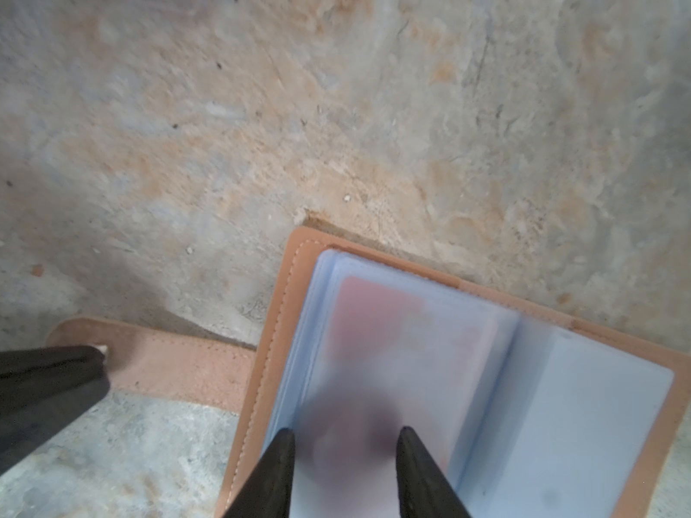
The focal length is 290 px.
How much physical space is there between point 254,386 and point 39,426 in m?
0.058

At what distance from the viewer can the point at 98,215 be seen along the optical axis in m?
0.091

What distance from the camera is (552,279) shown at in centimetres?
10.7

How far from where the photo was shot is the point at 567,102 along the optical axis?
4.03 inches

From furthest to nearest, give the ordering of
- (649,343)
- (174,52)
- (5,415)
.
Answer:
1. (649,343)
2. (174,52)
3. (5,415)

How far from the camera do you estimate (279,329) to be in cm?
9.7

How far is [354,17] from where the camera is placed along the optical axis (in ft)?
0.309

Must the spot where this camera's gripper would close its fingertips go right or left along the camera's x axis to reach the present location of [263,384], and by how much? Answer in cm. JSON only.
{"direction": "left", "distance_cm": 2.8}

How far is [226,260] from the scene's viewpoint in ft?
0.313

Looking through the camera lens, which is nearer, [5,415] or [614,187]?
[5,415]

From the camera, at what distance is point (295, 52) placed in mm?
93

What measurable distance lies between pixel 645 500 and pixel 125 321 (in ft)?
0.694

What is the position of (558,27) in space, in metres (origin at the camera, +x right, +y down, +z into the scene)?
(0.070, -0.071, 0.100)

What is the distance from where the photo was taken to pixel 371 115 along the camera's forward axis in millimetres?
97

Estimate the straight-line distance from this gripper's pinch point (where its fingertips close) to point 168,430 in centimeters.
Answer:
6.1

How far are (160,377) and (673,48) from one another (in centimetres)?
20.3

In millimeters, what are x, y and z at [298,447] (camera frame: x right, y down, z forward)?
(-14, 54, 87)

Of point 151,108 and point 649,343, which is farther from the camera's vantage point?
point 649,343

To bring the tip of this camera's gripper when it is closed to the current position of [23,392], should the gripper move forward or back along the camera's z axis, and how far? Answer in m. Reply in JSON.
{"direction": "back", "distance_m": 0.018}

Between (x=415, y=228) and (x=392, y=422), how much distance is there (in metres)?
0.059

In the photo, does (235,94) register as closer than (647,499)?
Yes

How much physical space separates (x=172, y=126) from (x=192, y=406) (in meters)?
0.085

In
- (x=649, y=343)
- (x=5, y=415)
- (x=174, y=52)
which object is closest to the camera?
(x=5, y=415)

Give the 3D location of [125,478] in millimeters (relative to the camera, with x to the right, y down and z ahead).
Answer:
(-77, 72, 97)

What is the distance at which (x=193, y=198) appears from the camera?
0.094m

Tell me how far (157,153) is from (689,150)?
18.3 cm

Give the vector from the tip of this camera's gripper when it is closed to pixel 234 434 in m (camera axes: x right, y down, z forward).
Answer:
(-0.039, 0.002, 0.006)
